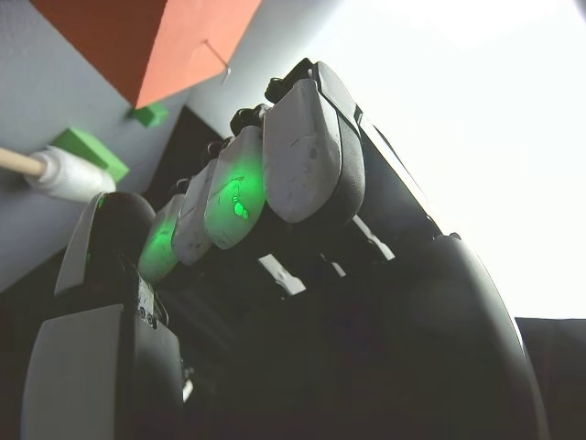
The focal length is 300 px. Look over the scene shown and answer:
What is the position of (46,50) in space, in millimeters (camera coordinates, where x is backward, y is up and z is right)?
(-245, 154, -224)

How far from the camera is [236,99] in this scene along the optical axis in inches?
26.45

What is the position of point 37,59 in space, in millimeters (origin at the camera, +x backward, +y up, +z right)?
(-243, 146, -231)

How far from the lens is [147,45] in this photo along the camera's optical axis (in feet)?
0.60

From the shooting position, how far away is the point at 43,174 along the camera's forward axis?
0.871ft

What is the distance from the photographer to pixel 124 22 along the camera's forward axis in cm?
17.9

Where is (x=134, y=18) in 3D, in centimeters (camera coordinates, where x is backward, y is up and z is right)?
(-17.4, 12.7, -10.6)

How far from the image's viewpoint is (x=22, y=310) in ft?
2.04

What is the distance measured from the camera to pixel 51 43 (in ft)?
0.80

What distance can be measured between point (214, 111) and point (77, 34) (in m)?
0.53

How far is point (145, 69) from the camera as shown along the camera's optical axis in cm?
19.5

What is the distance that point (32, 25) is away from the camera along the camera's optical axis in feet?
0.71

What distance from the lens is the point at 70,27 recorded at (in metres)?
0.20
